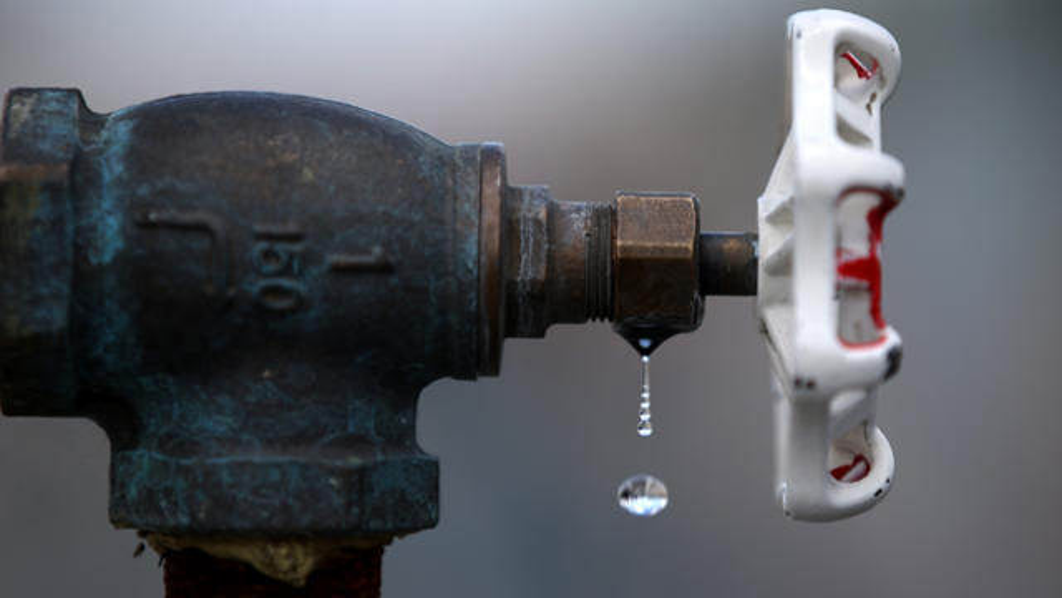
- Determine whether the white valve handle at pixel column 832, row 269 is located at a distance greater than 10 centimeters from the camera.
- Yes
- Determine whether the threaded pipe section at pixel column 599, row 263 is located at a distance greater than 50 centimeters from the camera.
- No
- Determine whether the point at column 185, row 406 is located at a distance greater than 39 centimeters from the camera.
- No
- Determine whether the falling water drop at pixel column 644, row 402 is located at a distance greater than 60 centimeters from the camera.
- No
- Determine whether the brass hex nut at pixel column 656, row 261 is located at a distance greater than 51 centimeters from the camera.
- No
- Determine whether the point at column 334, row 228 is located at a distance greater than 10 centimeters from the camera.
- Yes
